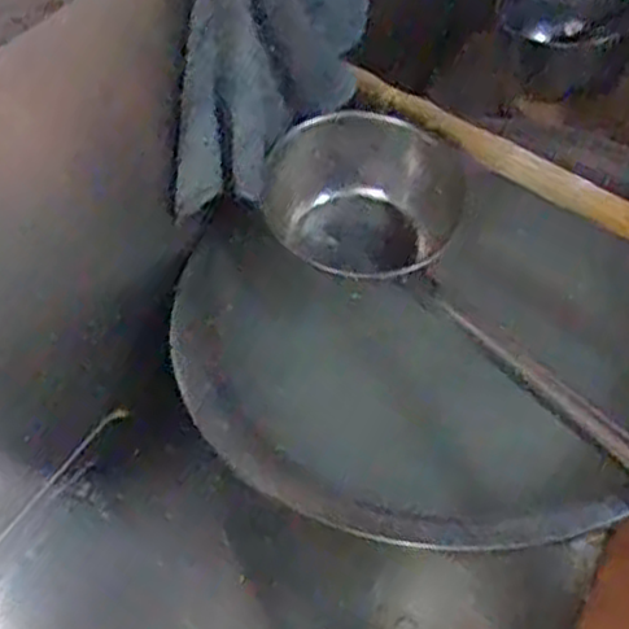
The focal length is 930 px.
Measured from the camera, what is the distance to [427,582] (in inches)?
28.50

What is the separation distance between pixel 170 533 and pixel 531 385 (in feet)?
1.073

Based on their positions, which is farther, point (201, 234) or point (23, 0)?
point (201, 234)

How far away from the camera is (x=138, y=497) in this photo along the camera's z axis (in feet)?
2.624

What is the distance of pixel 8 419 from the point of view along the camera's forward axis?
2.568ft

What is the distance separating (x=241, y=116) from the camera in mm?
781

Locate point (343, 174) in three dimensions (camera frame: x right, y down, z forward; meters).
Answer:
(0.028, -0.138, 0.905)

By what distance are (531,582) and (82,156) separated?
0.492m

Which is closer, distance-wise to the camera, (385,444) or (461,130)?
(385,444)

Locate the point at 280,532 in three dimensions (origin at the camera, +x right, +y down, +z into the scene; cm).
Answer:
(-2.8, 18.1, 77.9)

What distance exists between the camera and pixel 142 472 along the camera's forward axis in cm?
80.5

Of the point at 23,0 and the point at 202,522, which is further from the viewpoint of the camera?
the point at 202,522

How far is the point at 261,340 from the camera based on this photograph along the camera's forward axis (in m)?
0.817

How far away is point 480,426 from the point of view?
746 mm

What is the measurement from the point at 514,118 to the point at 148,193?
433 millimetres

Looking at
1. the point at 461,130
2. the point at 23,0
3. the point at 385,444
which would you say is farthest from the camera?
the point at 461,130

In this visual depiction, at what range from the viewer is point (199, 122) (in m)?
0.779

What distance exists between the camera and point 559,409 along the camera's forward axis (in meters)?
0.668

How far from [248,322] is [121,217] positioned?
14.0 centimetres

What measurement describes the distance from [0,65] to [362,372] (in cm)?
38.1

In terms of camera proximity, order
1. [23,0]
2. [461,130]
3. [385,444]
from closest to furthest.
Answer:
1. [23,0]
2. [385,444]
3. [461,130]

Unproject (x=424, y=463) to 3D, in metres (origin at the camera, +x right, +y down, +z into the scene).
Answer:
(0.092, 0.124, 0.767)

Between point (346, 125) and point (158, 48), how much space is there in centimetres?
19.1
